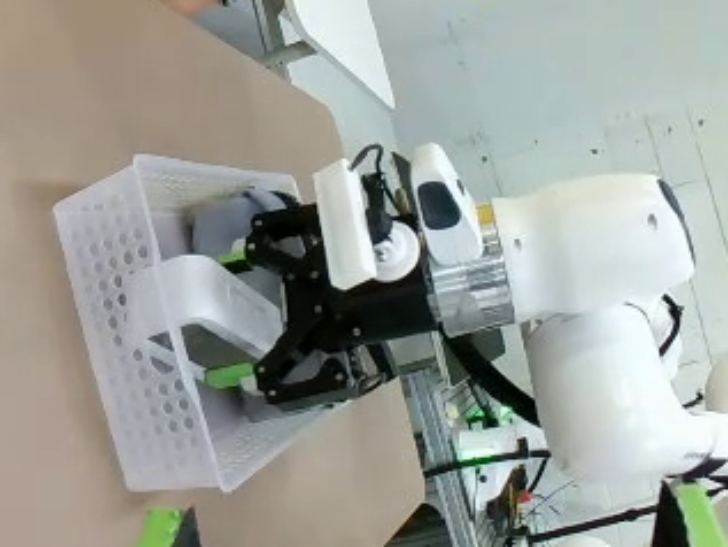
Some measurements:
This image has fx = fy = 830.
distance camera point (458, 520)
77.5in
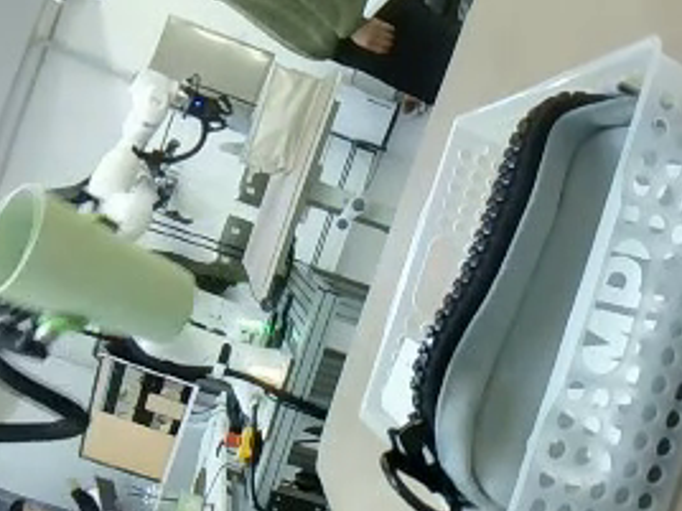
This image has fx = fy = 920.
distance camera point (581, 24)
25.9in
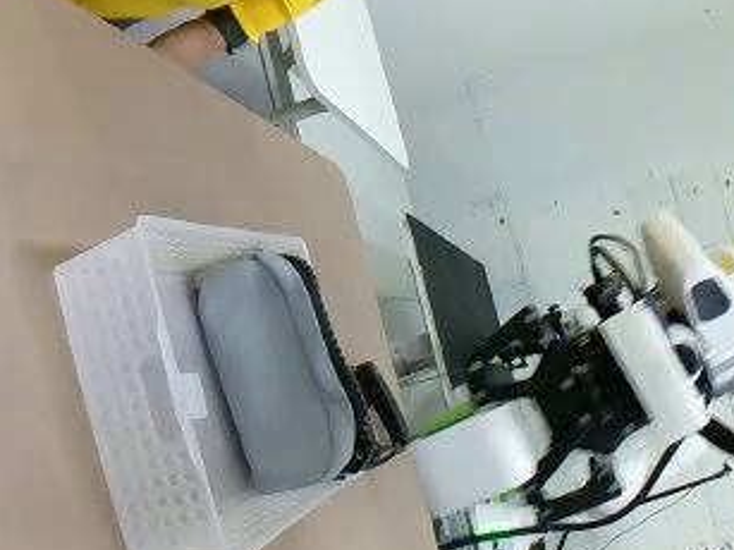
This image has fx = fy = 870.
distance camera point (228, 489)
25.7in
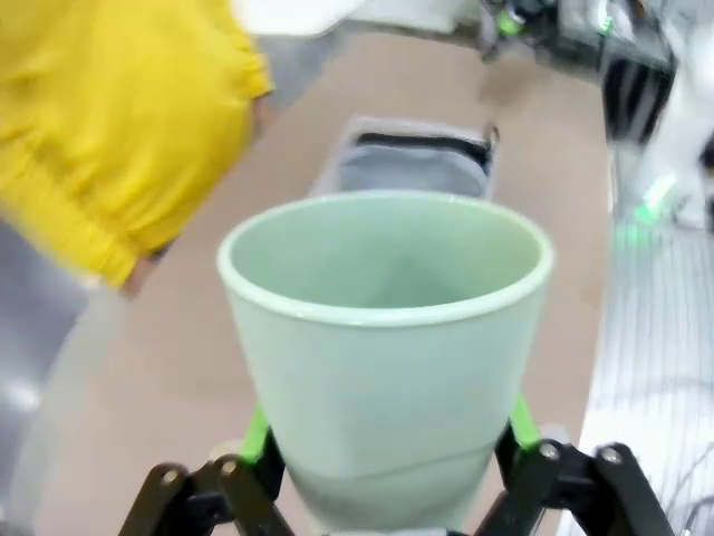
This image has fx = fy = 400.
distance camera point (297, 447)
3.8in
